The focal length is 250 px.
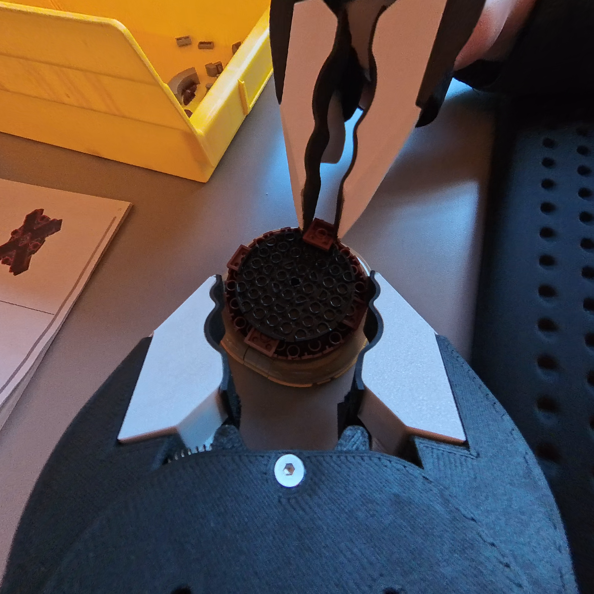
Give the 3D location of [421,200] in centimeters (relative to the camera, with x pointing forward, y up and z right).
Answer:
(19.8, 7.7, 9.8)

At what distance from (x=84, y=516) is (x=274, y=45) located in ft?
0.603

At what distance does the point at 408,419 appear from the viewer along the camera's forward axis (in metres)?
0.063

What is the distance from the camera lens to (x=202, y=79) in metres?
0.255

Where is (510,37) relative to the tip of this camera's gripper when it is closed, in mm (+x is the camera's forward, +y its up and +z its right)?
(19, 165, 148)

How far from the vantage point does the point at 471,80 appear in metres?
0.205

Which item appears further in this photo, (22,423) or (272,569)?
(22,423)

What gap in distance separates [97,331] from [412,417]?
189mm

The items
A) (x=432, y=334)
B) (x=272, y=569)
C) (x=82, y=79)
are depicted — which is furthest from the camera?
(x=82, y=79)

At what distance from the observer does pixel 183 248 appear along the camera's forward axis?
18.5 centimetres

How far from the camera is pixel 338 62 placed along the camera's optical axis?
11.9 centimetres

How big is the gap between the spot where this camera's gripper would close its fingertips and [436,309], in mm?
96

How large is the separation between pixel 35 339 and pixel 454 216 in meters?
0.303

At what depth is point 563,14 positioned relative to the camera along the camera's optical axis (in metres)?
0.160

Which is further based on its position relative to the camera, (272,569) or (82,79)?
(82,79)

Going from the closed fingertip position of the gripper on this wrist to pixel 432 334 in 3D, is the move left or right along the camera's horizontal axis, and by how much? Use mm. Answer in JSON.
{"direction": "right", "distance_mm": 49}

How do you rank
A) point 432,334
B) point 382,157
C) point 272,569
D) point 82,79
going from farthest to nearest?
point 82,79, point 382,157, point 432,334, point 272,569

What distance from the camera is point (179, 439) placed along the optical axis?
6.2 cm

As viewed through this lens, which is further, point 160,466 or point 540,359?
point 540,359

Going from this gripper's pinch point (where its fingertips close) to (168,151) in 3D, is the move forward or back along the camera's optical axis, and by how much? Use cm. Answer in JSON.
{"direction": "forward", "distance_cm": 2.9}

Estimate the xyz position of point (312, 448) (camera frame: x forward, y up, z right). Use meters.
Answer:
(0.137, -0.083, 0.009)

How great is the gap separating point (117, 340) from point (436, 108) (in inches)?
9.17

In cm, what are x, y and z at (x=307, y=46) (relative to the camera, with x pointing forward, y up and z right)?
(11.7, 11.7, 0.5)

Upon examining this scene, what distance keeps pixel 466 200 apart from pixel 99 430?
252 millimetres

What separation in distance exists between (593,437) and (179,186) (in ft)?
0.981

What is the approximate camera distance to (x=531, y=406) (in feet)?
0.406

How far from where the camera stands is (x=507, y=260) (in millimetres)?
158
